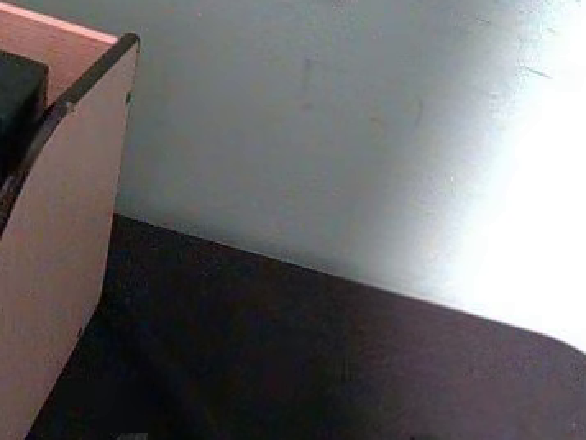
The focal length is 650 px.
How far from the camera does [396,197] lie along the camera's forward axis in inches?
14.73

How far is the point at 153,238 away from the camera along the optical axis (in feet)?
1.191

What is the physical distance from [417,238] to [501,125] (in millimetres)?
81

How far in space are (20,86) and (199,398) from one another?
0.162 m

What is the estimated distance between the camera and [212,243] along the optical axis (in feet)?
1.236

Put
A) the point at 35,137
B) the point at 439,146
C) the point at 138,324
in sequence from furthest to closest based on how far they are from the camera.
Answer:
the point at 439,146, the point at 138,324, the point at 35,137

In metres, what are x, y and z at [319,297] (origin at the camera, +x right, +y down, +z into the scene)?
(0.014, 0.044, 0.363)

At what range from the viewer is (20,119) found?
16.7cm

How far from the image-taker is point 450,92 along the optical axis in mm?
340

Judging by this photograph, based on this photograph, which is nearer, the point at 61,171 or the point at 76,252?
the point at 61,171

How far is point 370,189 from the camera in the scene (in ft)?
1.222

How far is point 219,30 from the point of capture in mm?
328

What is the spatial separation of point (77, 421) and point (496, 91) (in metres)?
0.255

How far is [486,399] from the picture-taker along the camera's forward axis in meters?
0.339

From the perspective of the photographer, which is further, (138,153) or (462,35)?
(138,153)

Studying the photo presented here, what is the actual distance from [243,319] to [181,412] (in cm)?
7.1

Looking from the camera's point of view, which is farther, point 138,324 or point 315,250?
point 315,250

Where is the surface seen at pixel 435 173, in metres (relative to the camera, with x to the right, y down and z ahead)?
(0.078, -0.025, 0.364)

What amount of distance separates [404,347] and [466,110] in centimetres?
12.9

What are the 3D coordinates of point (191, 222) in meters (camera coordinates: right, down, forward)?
(-0.062, 0.002, 0.392)

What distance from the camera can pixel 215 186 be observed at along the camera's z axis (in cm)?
37.7

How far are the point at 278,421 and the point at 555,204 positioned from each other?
20.0cm

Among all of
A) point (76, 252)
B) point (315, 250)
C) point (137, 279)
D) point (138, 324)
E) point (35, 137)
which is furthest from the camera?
point (315, 250)
